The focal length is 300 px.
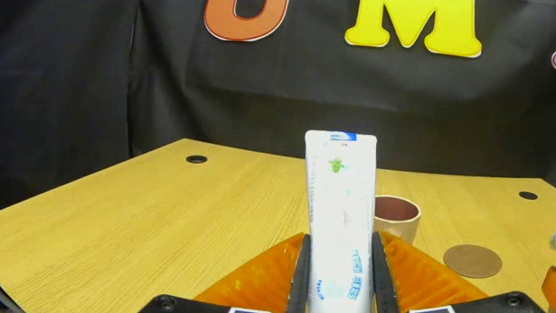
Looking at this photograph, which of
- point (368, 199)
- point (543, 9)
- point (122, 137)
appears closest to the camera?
point (368, 199)

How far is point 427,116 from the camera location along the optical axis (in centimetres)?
60.8

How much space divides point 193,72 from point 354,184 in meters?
0.745

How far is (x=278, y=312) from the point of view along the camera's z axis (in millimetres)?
87

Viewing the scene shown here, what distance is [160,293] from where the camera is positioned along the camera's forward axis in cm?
26.8

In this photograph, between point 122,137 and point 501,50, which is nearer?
point 501,50

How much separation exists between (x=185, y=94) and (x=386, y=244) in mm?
769

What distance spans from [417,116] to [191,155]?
1.816 ft

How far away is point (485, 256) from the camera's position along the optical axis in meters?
0.307

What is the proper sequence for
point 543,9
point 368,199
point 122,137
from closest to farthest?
point 368,199 → point 543,9 → point 122,137

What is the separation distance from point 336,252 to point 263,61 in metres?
0.663

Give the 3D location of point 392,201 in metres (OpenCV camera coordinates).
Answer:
(0.137, 0.065, 0.329)

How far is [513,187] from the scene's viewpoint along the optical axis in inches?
19.88

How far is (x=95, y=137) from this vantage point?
0.726 m

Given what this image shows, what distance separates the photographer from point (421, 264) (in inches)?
4.19

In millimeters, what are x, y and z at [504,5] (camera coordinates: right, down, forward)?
(543, -412, 451)

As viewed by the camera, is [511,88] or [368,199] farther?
[511,88]

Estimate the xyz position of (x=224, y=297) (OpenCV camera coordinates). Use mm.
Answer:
(-23, 60, 96)

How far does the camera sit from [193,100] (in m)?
0.789

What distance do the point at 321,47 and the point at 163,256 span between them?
60.0cm

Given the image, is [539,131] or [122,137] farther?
[122,137]

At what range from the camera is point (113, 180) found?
1.654 ft

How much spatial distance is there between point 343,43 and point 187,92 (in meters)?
0.456
